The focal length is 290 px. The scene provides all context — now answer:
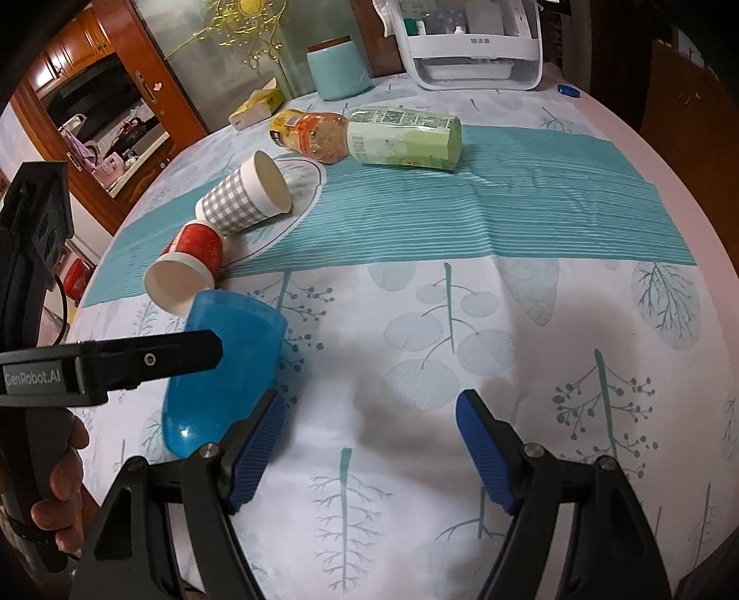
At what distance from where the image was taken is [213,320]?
0.476 feet

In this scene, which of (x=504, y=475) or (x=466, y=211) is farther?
(x=466, y=211)

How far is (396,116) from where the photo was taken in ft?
0.698

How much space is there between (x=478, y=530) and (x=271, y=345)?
159 millimetres

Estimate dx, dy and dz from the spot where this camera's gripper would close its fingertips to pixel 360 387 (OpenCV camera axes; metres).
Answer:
(-0.007, 0.005, 0.039)

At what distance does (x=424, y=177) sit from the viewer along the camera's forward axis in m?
0.247

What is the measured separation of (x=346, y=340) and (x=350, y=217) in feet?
0.395

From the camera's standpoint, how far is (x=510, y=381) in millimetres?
146

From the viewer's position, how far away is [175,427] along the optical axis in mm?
127

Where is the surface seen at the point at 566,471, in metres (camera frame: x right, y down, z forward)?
(0.063, 0.049, 0.065)

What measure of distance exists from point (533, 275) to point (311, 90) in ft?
2.419

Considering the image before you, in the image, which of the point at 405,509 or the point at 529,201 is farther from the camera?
the point at 529,201

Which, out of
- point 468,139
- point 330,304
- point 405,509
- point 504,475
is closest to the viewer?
point 504,475

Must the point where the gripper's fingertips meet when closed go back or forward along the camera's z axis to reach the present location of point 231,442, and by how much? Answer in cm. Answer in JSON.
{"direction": "back", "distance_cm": 4.9}

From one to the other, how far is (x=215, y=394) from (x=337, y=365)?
0.078 metres

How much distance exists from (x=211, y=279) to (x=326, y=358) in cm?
12.4

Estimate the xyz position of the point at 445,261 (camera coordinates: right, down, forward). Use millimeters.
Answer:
(54, -41, 196)

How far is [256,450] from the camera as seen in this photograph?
0.085m

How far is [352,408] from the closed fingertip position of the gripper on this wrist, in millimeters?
39

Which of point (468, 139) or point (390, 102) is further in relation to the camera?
point (390, 102)

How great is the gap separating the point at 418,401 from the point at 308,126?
0.295 meters

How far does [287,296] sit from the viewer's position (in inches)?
8.50

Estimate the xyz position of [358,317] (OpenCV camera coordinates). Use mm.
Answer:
(-8, -1, 192)

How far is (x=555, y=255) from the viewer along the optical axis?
0.577 ft

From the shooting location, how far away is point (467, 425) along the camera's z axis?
0.105 metres

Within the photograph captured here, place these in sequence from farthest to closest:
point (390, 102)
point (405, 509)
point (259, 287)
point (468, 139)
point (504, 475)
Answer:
point (390, 102), point (468, 139), point (259, 287), point (405, 509), point (504, 475)

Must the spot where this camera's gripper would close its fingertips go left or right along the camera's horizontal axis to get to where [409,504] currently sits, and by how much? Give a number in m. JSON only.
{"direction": "right", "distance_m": 0.020}
